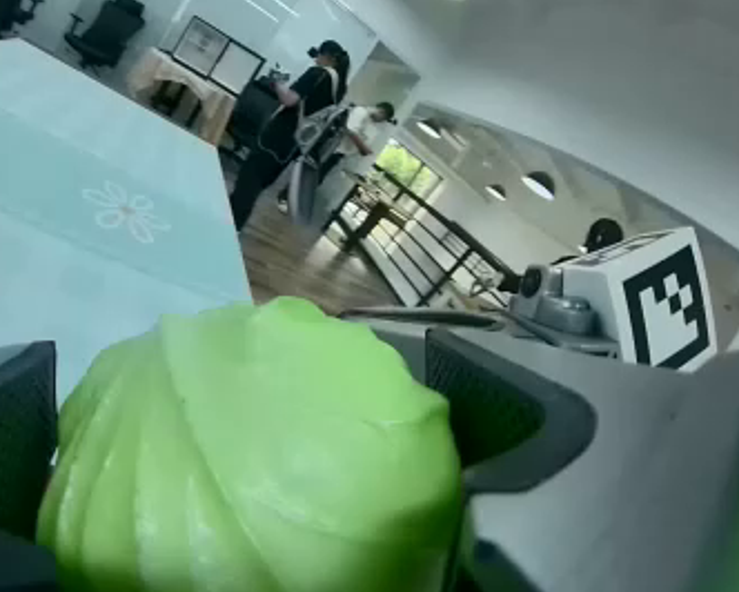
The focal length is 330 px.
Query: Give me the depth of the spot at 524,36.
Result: About 377 cm
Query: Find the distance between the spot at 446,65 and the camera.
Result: About 415 cm
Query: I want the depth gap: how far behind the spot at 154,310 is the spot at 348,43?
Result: About 308 cm
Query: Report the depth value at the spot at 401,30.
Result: About 359 cm
